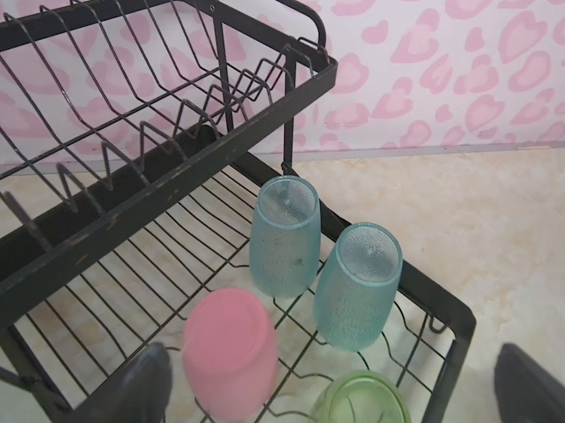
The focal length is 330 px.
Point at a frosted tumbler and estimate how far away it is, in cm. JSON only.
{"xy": [356, 291], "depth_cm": 26.9}
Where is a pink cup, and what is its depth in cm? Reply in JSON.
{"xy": [231, 357], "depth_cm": 22.8}
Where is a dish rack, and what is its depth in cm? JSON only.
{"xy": [116, 234], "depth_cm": 15.2}
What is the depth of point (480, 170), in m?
0.573
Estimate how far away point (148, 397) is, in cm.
8.3
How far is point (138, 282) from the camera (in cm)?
36.1
